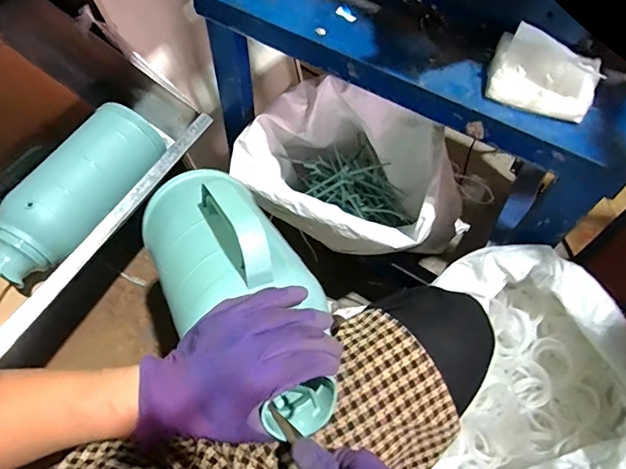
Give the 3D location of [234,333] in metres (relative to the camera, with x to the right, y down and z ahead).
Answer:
(-0.063, 0.079, 0.355)

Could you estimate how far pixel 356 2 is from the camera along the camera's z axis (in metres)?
0.664

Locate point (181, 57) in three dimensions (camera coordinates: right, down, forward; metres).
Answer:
(-0.292, -0.395, 0.993)

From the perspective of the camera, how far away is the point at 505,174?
1.353 meters

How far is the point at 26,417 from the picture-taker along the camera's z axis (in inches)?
12.94

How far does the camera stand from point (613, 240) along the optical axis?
0.805 metres

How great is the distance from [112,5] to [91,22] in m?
0.049

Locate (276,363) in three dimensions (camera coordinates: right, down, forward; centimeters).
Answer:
(-2.8, 10.1, 34.8)

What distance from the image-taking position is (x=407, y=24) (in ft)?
2.103

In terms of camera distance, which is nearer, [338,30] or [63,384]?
[63,384]

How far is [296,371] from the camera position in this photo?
35.2 cm

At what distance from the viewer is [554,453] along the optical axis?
0.600 meters

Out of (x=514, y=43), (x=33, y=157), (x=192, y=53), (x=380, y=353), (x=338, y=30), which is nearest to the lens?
(x=380, y=353)

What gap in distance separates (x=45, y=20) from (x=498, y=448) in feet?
3.404

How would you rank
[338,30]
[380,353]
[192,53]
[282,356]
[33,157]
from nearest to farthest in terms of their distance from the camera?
[282,356], [380,353], [338,30], [33,157], [192,53]

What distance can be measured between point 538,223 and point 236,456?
0.507 meters

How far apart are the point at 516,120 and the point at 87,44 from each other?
783 mm

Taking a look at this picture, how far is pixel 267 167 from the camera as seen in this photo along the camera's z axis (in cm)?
87.6

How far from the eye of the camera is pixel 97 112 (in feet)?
2.779

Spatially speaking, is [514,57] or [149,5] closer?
[514,57]

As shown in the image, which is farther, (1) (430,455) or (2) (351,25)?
(2) (351,25)

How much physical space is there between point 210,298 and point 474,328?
11.48 inches

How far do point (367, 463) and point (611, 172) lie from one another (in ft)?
1.499
